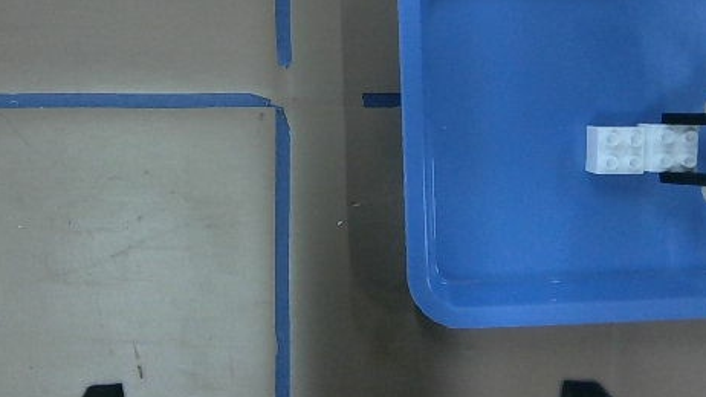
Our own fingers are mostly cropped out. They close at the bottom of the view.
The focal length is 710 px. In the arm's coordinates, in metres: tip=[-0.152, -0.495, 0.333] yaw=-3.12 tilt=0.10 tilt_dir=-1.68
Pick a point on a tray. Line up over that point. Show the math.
Tray: at (543, 32)
Going straight down, the gripper lands at: (307, 208)
Offset right in the picture ≈ 0.167 m
Offset up in the picture ≈ 0.121 m
Picture right, in the arm's axes = (cos(yaw), sin(yaw)) = (cos(-3.12), sin(-3.12)) = (-1.000, -0.022)
Picture up, in the arm's axes = (-sin(yaw), cos(yaw)) = (0.022, -1.000)
Move = offset right × picture right + offset up × picture up = 0.167 × (-1.000, -0.022) + 0.121 × (0.022, -1.000) = (-0.164, -0.125) m
New position = tip + move = (-0.152, -0.495) + (-0.164, -0.125) = (-0.316, -0.620) m
Length of the move = √((-0.164)² + (-0.125)²) = 0.206 m
Lined up to begin with (within 0.02 m)? 0.206 ≥ 0.02, so no
